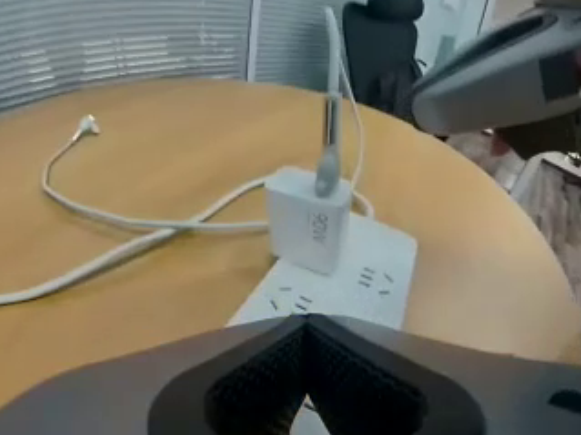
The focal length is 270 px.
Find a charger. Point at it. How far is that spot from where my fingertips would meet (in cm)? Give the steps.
Where the fingertips would meet: at (324, 309), depth ~ 11.0 cm
Charger: at (308, 224), depth ~ 15.2 cm
Ahead = object depth - fingertip depth = 15.2 - 11.0 = 4.2 cm
Right of the fingertips ~ -0.6 cm
Down from the fingertips ~ -3.0 cm
Straight-line distance = sqrt(ahead**2 + right**2 + down**2) = sqrt(4.2**2 + (-0.6)**2 + (-3.0)**2) = 5.2 cm
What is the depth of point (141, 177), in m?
0.26
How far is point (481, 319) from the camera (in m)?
0.16
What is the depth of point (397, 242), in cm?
20.3
